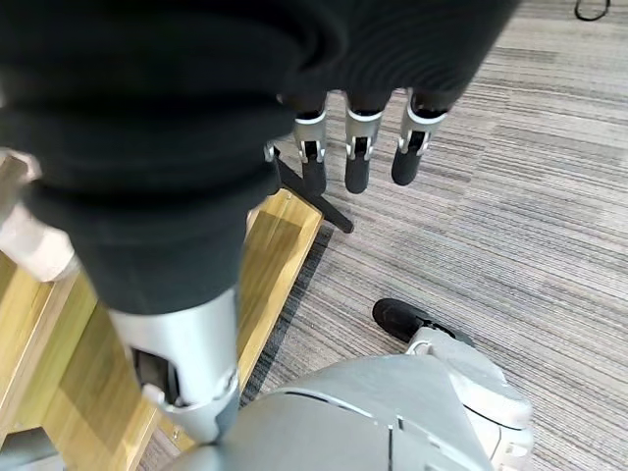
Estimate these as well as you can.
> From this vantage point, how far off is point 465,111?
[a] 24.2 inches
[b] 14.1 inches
a
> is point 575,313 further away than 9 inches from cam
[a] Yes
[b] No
a
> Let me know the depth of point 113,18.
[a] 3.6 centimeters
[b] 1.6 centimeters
a
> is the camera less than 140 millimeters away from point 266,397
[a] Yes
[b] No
a
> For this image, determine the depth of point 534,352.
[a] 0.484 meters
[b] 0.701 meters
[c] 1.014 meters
a
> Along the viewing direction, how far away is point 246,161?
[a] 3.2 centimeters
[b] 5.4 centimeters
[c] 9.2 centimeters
b
